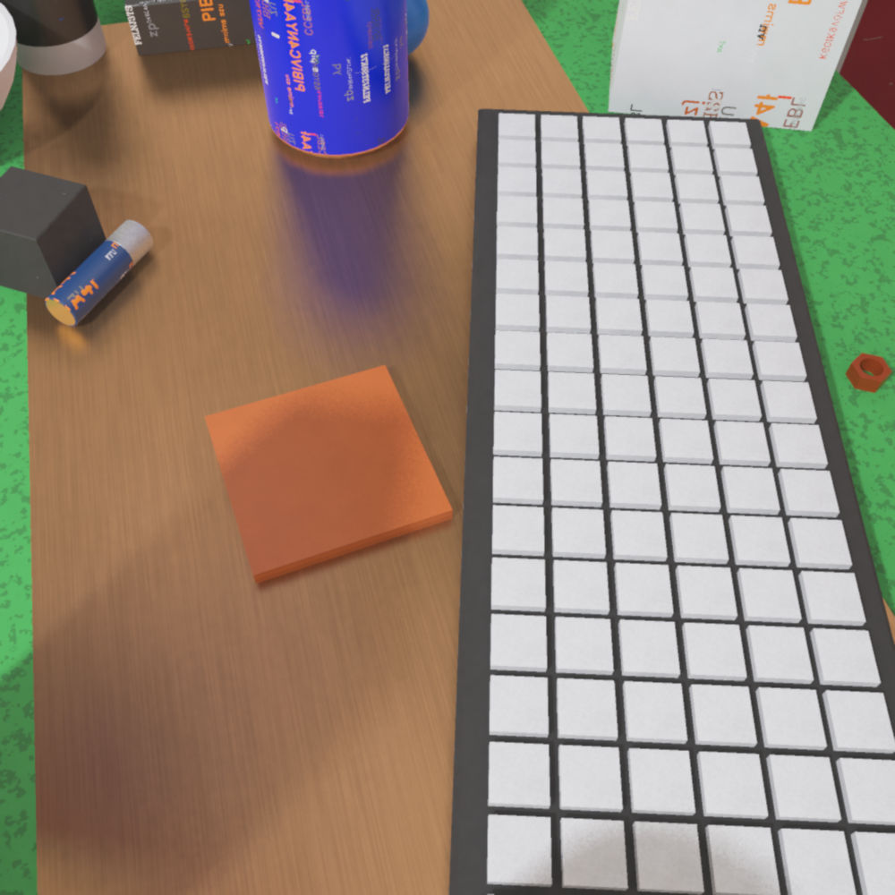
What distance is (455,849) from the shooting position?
23.9 cm

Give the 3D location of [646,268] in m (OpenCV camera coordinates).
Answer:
(0.078, -0.070, 0.361)

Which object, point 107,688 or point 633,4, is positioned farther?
point 633,4

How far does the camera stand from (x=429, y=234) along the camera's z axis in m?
0.395

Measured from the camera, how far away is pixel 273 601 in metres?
0.294

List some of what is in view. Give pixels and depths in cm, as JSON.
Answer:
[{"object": "nut", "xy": [872, 367], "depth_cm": 35.2}, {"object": "cube", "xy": [44, 230], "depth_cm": 34.4}]

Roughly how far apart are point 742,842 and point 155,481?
0.215 m

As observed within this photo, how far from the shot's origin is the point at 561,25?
493 millimetres

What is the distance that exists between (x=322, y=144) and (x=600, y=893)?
1.054 feet

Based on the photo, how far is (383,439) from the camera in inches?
12.79

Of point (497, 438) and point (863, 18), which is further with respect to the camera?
point (863, 18)

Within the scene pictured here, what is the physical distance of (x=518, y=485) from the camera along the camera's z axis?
0.301 m

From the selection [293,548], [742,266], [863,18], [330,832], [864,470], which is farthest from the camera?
[863,18]

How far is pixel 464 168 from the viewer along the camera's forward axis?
0.421 metres

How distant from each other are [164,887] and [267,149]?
313 millimetres

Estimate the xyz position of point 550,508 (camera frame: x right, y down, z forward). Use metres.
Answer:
(0.033, 0.020, 0.299)

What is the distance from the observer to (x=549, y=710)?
260 mm

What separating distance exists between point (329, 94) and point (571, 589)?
24.1 centimetres
